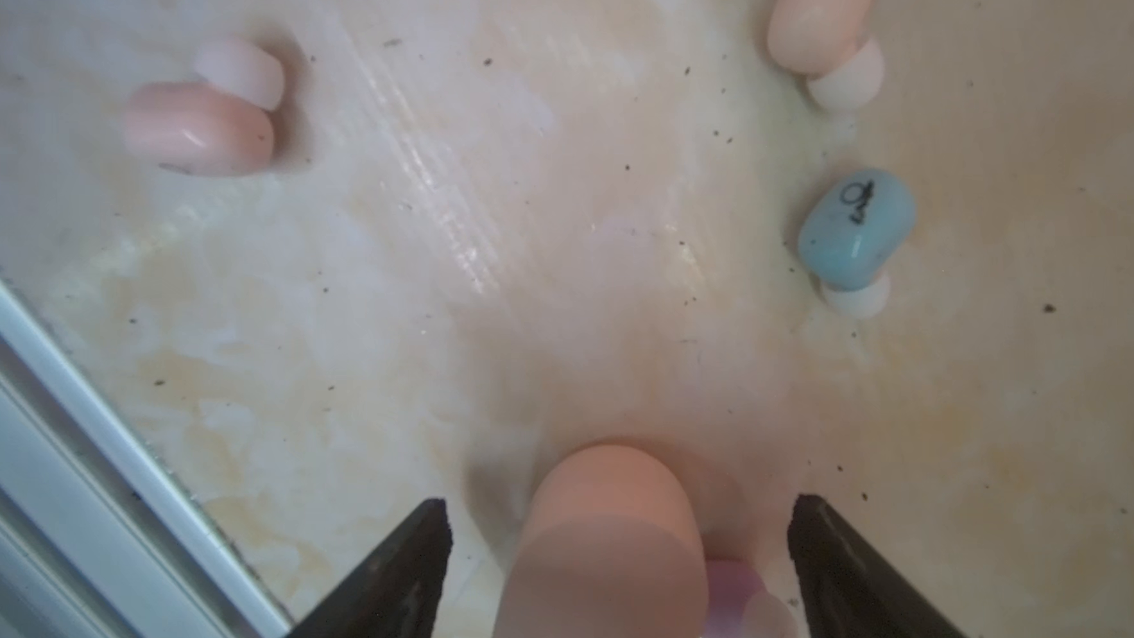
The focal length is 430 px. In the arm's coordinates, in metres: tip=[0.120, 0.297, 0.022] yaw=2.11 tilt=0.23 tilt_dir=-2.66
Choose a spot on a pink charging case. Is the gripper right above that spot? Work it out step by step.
Pink charging case: pixel (603, 561)
Going straight down, the gripper lands at: (619, 524)
Gap right in the picture: about -0.003 m
Gap up in the picture: about 0.003 m
Picture right, in the arm's axes = (cos(yaw), sin(yaw)) = (cos(2.11), sin(2.11)) = (-0.513, 0.858)
Picture up, in the arm's axes = (-sin(yaw), cos(yaw)) = (-0.858, -0.513)
Move = gap right * picture right + gap up * picture up = -0.003 * (-0.513, 0.858) + 0.003 * (-0.858, -0.513) = (-0.001, -0.004) m
New position = tip + move = (0.120, 0.297) + (-0.001, -0.004) = (0.119, 0.293) m
Length of the move = sqrt((-0.001)^2 + (-0.004)^2) = 0.004 m
Lined up (within 0.02 m)? 0.004 < 0.02, so yes
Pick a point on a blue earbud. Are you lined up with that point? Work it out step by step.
Blue earbud: pixel (858, 234)
Going straight down, the gripper lands at: (619, 524)
Gap right in the picture: about 0.042 m
Gap up in the picture: about 0.061 m
Picture right, in the arm's axes = (cos(yaw), sin(yaw)) = (cos(2.11), sin(2.11)) = (-0.513, 0.858)
Picture up, in the arm's axes = (-sin(yaw), cos(yaw)) = (-0.858, -0.513)
Move = gap right * picture right + gap up * picture up = 0.042 * (-0.513, 0.858) + 0.061 * (-0.858, -0.513) = (-0.074, 0.005) m
New position = tip + move = (0.120, 0.297) + (-0.074, 0.005) = (0.046, 0.302) m
Length of the move = sqrt((-0.074)^2 + 0.005^2) = 0.074 m
Lined up (within 0.02 m)? 0.074 >= 0.02, so no
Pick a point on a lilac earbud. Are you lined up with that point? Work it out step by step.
Lilac earbud: pixel (731, 594)
Going straight down, the gripper lands at: (619, 524)
Gap right in the picture: about 0.028 m
Gap up in the picture: about -0.023 m
Picture right, in the arm's axes = (cos(yaw), sin(yaw)) = (cos(2.11), sin(2.11)) = (-0.513, 0.858)
Picture up, in the arm's axes = (-sin(yaw), cos(yaw)) = (-0.858, -0.513)
Move = gap right * picture right + gap up * picture up = 0.028 * (-0.513, 0.858) + (-0.023) * (-0.858, -0.513) = (0.005, 0.036) m
New position = tip + move = (0.120, 0.297) + (0.005, 0.036) = (0.125, 0.333) m
Length of the move = sqrt(0.005^2 + 0.036^2) = 0.036 m
Lined up (within 0.02 m)? 0.036 >= 0.02, so no
